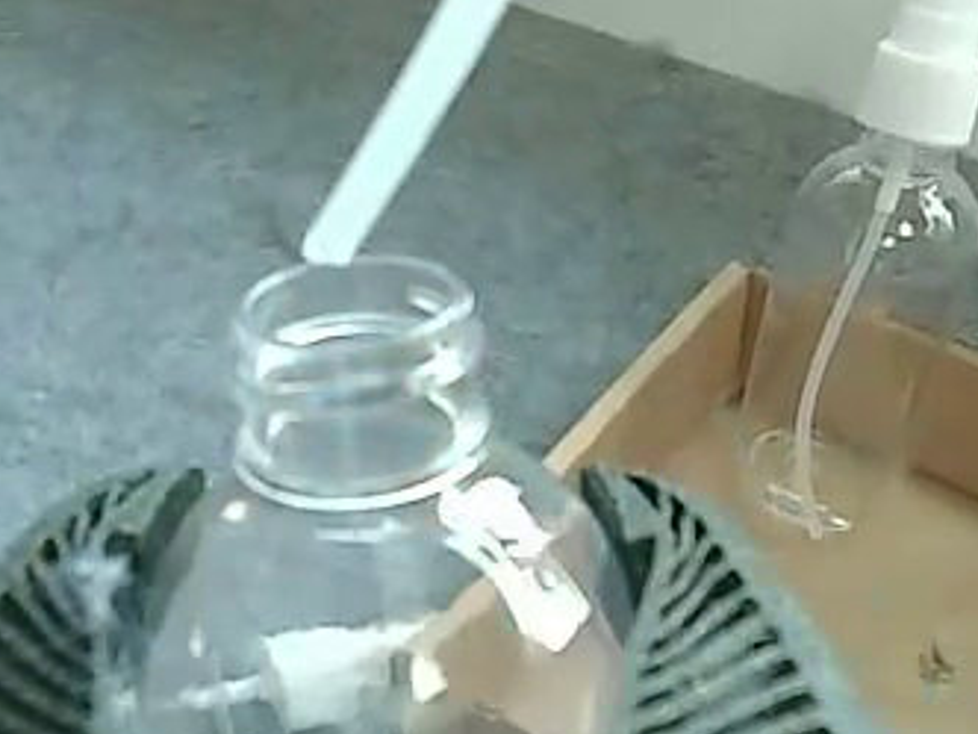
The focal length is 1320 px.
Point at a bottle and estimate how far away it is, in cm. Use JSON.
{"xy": [882, 234], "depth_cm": 27.8}
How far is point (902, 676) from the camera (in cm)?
29.0
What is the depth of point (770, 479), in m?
0.32
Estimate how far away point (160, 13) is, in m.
0.54
